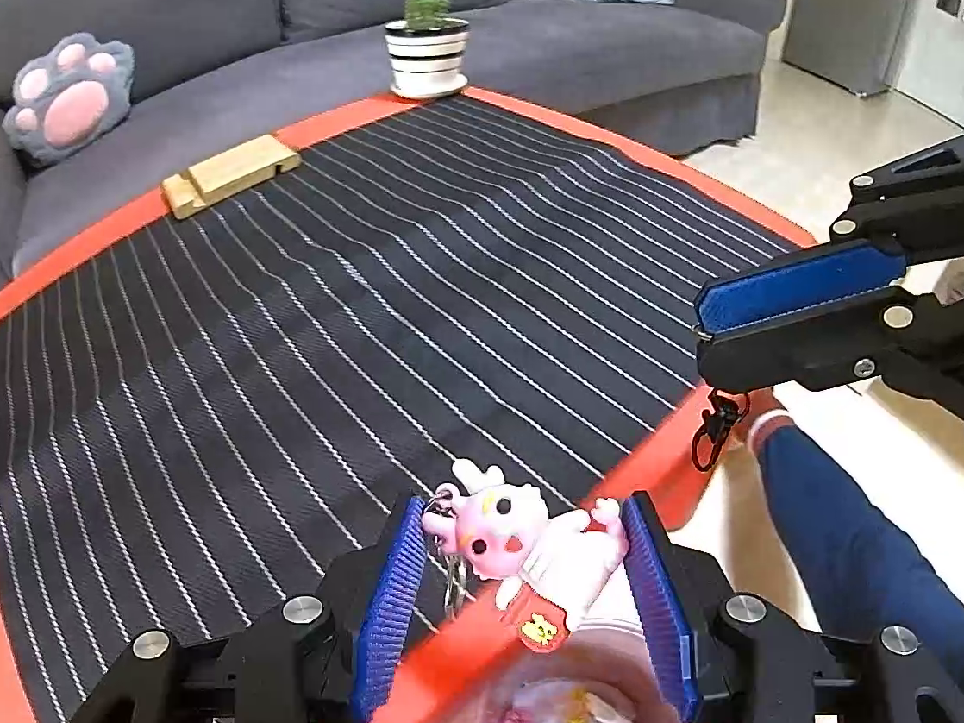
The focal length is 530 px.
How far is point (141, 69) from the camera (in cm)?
72.0
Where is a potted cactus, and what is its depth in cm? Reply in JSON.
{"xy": [424, 40], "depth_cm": 48.6}
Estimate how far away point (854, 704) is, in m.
0.059
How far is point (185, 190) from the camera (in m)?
0.390
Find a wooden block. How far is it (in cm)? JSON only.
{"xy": [252, 161], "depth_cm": 41.9}
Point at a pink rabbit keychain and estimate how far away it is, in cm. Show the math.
Position in the image: (549, 567)
Edges: (438, 486), (599, 592)
Size in the image = sqrt((599 - 438)^2 + (592 - 486)^2) = 193 px
Real size ≈ 4.3 cm
Distance = focal length * real size / size in the image = 530 * 4.3 / 193 = 11.8 cm
